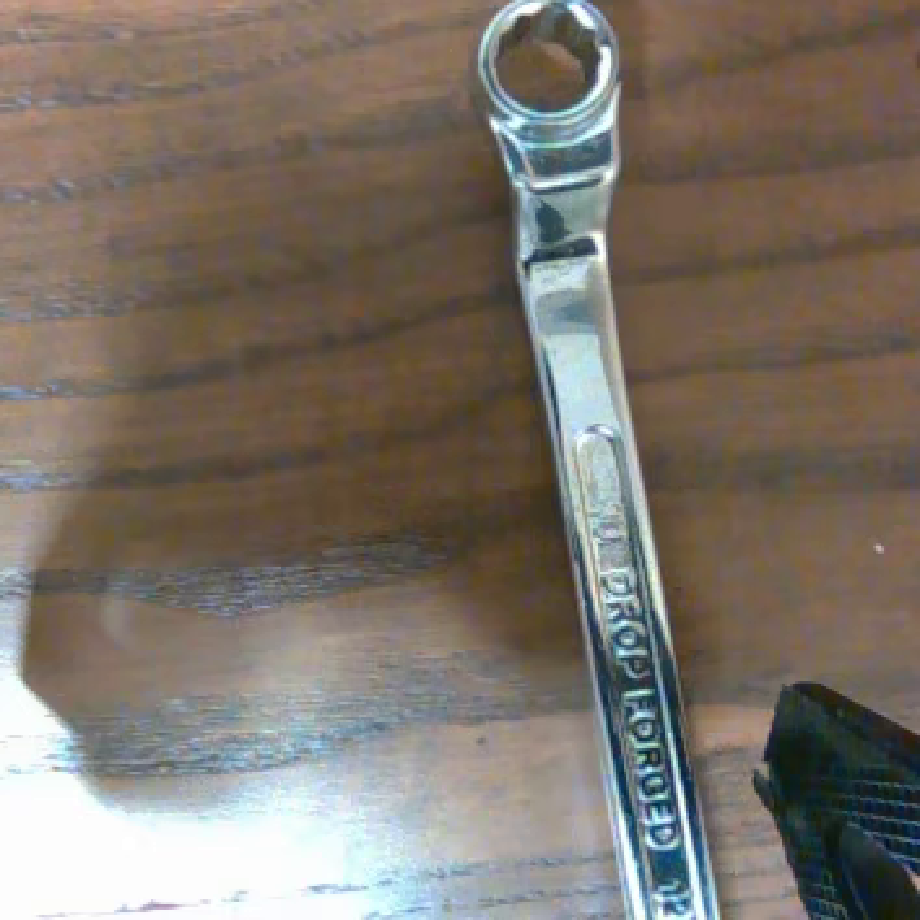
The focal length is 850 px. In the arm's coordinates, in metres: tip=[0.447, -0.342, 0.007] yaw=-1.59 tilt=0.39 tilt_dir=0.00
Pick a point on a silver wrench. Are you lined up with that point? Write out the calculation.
Silver wrench: pixel (557, 144)
Where the gripper would land: (355, 716)
Offset right in the image ≈ 0.023 m
Offset up in the image ≈ 0.070 m
Image right, in the arm's axes = (cos(yaw), sin(yaw)) = (cos(-1.59), sin(-1.59)) = (-0.019, -1.000)
Image up, in the arm's axes = (-sin(yaw), cos(yaw)) = (1.000, -0.019)
Move = offset right × image right + offset up × image up = 0.023 × (-0.019, -1.000) + 0.070 × (1.000, -0.019) = (0.070, -0.024) m
Goal = tip + move = (0.447, -0.342) + (0.070, -0.024) = (0.517, -0.366) m
Length of the move = √(0.070² + (-0.024)²) = 0.074 m
Lined up (within 0.02 m)? 0.074 ≥ 0.02, so no
